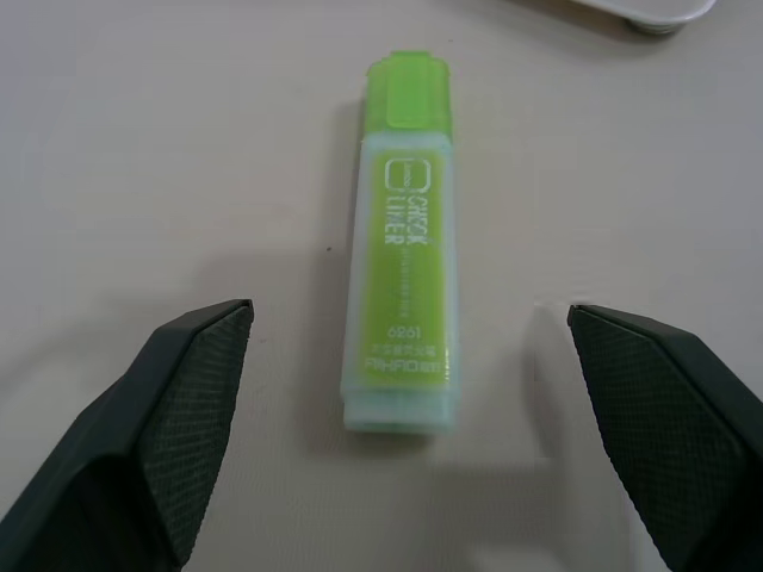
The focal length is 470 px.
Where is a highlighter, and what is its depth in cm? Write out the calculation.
Location: (401, 246)
Opposite edges: (352, 243), (454, 243)
Span in the image = 454 − 352 = 102 px
Real span ≈ 2.3 cm
Depth = focal length × real span / span in the image = 470 × 2.3 / 102 = 10.6 cm
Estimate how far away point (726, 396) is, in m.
0.062
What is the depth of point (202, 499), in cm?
7.4
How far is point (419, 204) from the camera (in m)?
0.108
